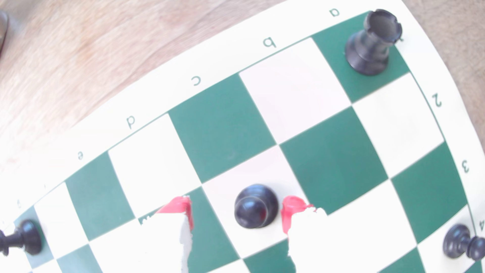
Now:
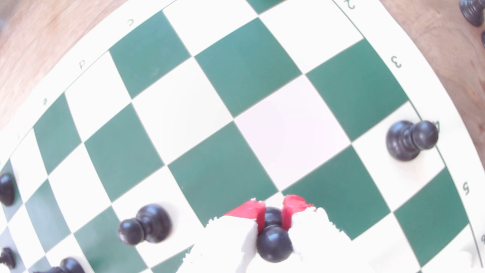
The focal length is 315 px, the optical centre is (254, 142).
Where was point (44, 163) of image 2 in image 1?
[82, 226]
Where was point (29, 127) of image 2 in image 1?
[60, 179]
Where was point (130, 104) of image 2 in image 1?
[200, 188]
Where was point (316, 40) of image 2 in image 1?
[404, 141]
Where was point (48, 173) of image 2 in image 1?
[89, 239]
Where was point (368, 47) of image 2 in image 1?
[446, 151]
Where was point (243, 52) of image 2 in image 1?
[334, 148]
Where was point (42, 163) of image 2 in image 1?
[80, 226]
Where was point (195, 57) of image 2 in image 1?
[281, 146]
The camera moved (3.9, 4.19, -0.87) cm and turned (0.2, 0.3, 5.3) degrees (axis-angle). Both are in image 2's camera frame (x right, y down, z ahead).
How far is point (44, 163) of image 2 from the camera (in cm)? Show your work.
Same point in image 1: (82, 226)
Lens distortion: too large to triangulate
Estimated depth ≈ 14.7 cm
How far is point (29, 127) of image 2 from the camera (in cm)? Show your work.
Same point in image 1: (60, 179)
Lens distortion: too large to triangulate
Estimated depth ≈ 15.2 cm
